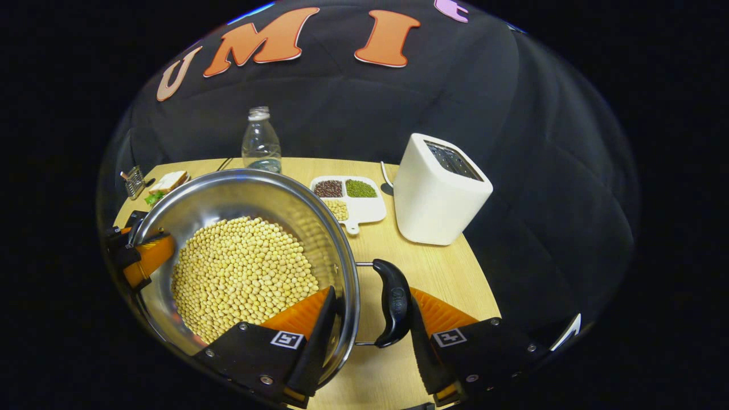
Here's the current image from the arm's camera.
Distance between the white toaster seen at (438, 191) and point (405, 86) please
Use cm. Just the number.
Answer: 44.6
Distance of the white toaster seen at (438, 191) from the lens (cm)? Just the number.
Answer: 23.8
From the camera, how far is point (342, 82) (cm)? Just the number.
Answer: 41.6
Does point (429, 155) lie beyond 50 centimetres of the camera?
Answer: No
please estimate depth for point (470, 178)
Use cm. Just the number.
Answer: 23.0
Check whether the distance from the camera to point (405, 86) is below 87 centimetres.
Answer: Yes
